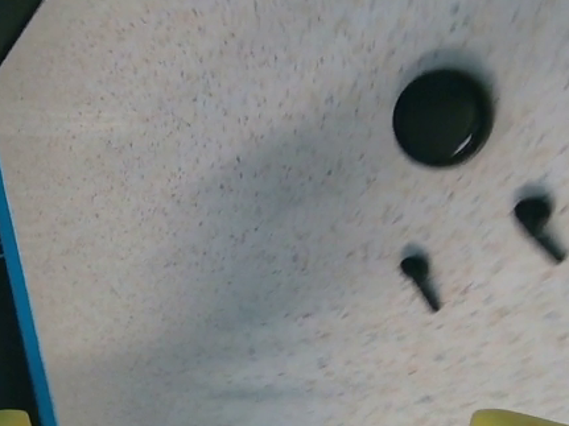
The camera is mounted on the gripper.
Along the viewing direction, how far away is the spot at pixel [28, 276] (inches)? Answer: 25.2 in.
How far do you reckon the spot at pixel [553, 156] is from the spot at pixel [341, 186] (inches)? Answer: 4.5 in.
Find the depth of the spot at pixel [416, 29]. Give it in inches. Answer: 11.1 in.
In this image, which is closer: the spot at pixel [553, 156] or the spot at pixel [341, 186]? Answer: The spot at pixel [553, 156].
